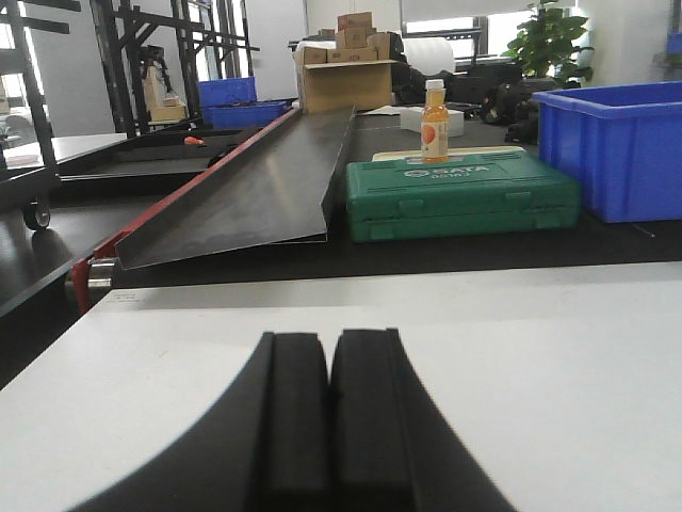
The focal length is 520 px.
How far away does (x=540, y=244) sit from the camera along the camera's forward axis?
769mm

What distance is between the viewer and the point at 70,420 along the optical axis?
0.500 meters

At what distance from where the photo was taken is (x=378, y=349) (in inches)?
4.12

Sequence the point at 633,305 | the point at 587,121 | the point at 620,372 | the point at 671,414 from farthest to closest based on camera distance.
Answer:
the point at 587,121, the point at 633,305, the point at 620,372, the point at 671,414

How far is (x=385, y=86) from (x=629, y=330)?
2.254 metres

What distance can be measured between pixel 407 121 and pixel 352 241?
1.177 metres

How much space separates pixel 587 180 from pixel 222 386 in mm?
631

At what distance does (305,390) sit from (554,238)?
75.7cm

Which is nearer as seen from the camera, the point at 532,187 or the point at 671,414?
the point at 671,414

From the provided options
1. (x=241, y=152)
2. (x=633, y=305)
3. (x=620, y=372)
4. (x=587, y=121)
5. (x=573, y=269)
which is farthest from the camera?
(x=241, y=152)

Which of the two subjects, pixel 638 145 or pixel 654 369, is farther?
pixel 638 145

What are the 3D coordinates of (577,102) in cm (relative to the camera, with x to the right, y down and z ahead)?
(38.1, -20.0, 81.2)

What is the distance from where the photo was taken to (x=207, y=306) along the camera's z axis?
720 mm

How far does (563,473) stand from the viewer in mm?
393

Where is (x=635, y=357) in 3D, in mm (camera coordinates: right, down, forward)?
(304, 124, 526)

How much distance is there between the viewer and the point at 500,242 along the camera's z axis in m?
0.777

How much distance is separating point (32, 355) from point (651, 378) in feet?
2.477

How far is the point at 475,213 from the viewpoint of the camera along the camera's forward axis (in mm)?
776

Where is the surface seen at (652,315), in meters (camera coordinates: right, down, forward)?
(0.368, 0.093, 0.602)

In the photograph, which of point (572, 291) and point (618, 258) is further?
point (618, 258)

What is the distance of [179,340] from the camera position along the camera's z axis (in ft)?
2.079

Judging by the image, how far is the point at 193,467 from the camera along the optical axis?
0.237ft

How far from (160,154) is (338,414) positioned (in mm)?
2524
